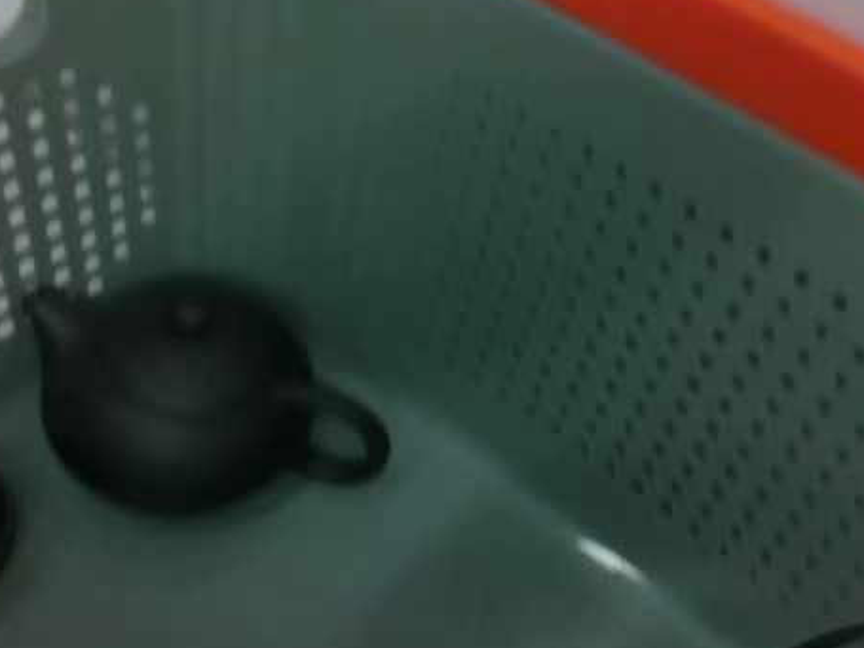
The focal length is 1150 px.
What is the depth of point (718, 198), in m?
0.270
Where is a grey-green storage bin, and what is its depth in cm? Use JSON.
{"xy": [705, 400], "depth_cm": 30.8}
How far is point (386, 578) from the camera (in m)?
0.350
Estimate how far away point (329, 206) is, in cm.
35.5
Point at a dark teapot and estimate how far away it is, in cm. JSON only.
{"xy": [183, 396], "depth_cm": 32.6}
